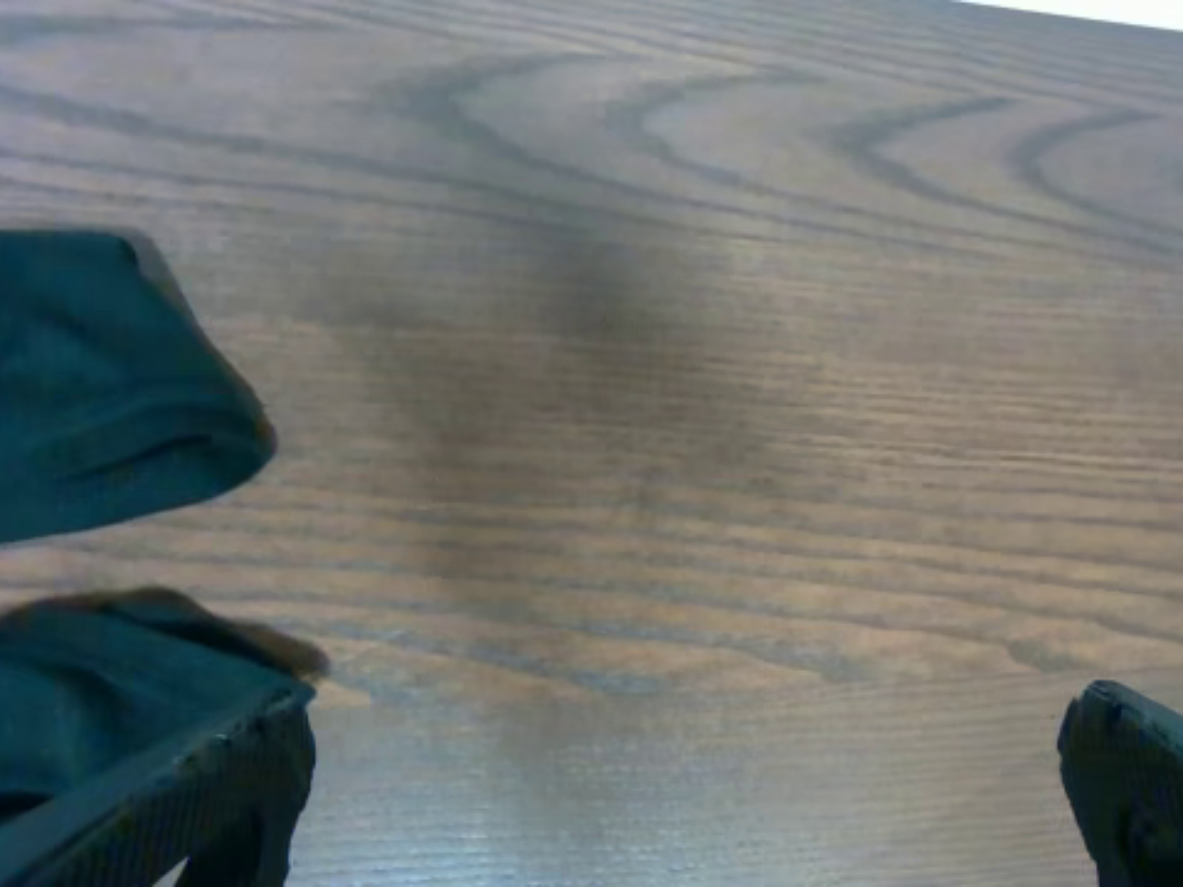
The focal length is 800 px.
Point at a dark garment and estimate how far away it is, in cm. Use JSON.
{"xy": [80, 420], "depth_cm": 26.0}
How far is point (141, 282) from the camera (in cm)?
28.5
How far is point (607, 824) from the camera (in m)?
0.274
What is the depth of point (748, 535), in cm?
31.6
